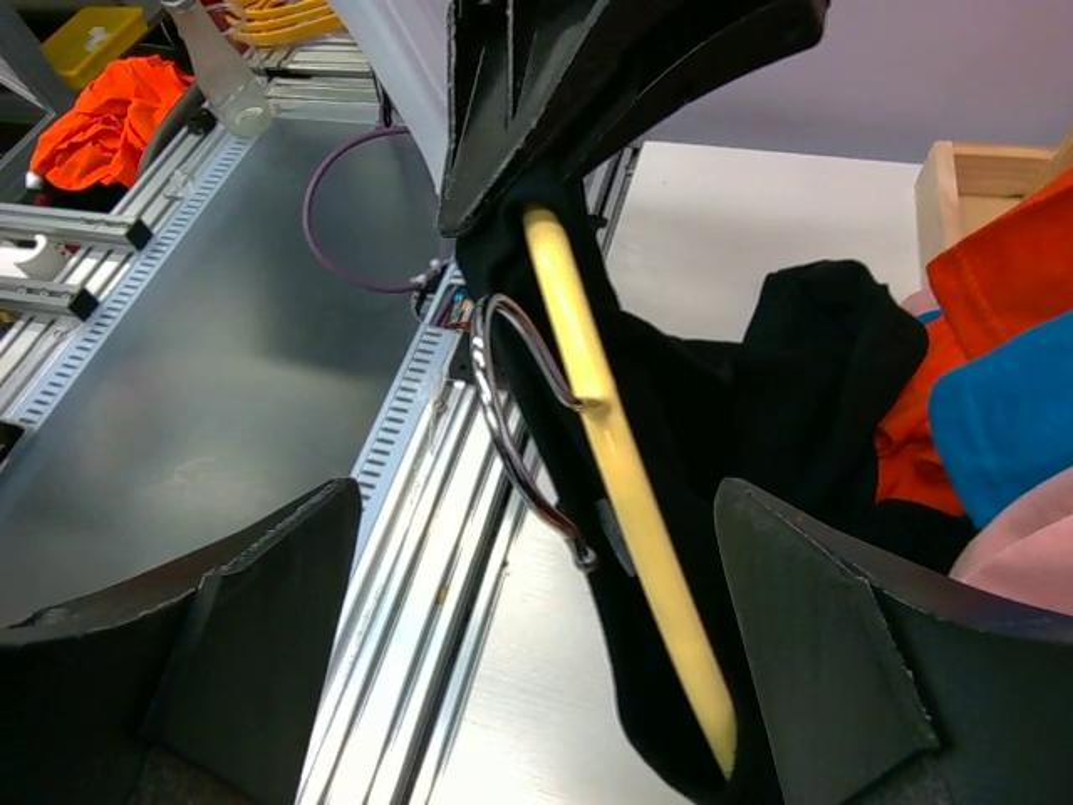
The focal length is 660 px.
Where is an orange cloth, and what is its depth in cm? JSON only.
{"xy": [94, 146], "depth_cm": 98.7}
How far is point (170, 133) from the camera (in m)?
0.887
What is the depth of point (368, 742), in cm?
45.1
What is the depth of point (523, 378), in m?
0.205
